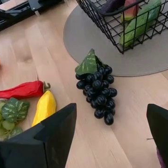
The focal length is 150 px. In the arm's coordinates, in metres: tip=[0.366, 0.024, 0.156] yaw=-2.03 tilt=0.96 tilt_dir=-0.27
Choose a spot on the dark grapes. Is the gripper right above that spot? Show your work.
Dark grapes: pixel (98, 90)
Spot straight below the gripper: (130, 149)
Gap right in the image ≈ -0.041 m
Gap up in the image ≈ 0.085 m
Image right, in the arm's axes = (cos(yaw), sin(yaw)) = (cos(-2.03), sin(-2.03)) = (-0.443, -0.896)
Image up, in the arm's axes = (-sin(yaw), cos(yaw)) = (0.896, -0.443)
Move = gap right * image right + gap up * image up = -0.041 * (-0.443, -0.896) + 0.085 * (0.896, -0.443) = (0.094, -0.001) m
Target = tip + move = (0.366, 0.024) + (0.094, -0.001) = (0.460, 0.023) m
Length of the move = sqrt(0.094^2 + (-0.001)^2) = 0.094 m
Lined up (within 0.02 m)? 0.094 >= 0.02, so no
